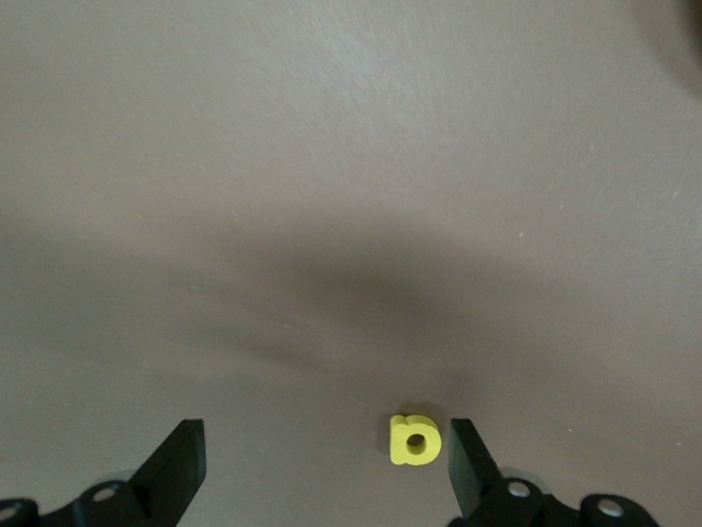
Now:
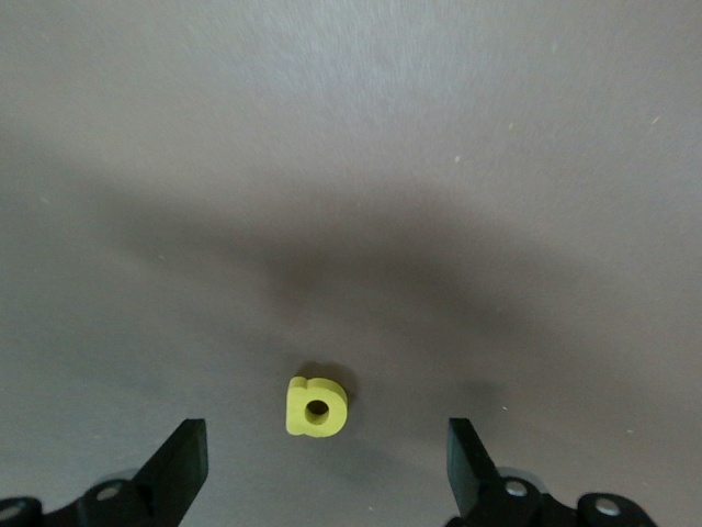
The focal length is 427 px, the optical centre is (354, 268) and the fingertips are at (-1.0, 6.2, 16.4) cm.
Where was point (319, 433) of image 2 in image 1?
[418, 461]
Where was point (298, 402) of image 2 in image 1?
[401, 436]
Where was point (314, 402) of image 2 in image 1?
[413, 435]
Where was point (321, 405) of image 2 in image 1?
[418, 437]
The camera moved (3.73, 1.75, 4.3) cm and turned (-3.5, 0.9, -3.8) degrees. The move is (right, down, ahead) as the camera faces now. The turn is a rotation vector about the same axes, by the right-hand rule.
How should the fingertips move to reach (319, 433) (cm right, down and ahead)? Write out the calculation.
In image 1: (418, 461)
Lens distortion: small
Without the rotation = (418, 461) rotated by (3.5, -0.9, 3.8) degrees = (398, 434)
Disparity in x = 398 - 319 = 79 px
Pixels from centre = 398 - 354 = 44 px
Depth = (focal length * move right - pixels from centre * move ahead) / disparity = (427 * 3.73 - 44 * 4.3) / 79 = (1592.71 - 189.2) / 79 = 1403.51 / 79 = 17.8 cm
Right of the camera = (x - centre x) * depth / focal length = (319 - 354) * 17.8 / 427 = -1.5 cm
Down from the camera = (y - centre y) * depth / focal length = (433 - 268) * 17.8 / 427 = 6.9 cm
Offset = (right, down, depth) - fingertips = (-1.5, 6.9, 17.8) - (-1.0, 6.2, 16.4) = (-0.5, 0.7, 1.4) cm
Is that point where the fingertips would close? maybe
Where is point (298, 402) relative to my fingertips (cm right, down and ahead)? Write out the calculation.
In image 1: (401, 436)
Lens distortion: small
Without the rotation = (401, 436) rotated by (3.5, -0.9, 3.8) degrees = (383, 409)
Disparity in x = 383 - 298 = 85 px
Pixels from centre = 383 - 354 = 29 px
Depth = (focal length * move right - pixels from centre * move ahead) / disparity = (427 * 3.73 - 29 * 4.3) / 85 = (1592.71 - 124.7) / 85 = 1468.01 / 85 = 17.3 cm
Right of the camera = (x - centre x) * depth / focal length = (298 - 354) * 17.3 / 427 = -2.3 cm
Down from the camera = (y - centre y) * depth / focal length = (402 - 268) * 17.3 / 427 = 5.4 cm
Offset = (right, down, depth) - fingertips = (-2.3, 5.4, 17.3) - (-1.0, 6.2, 16.4) = (-1.3, -0.8, 0.9) cm
Is that point where the fingertips would close? maybe
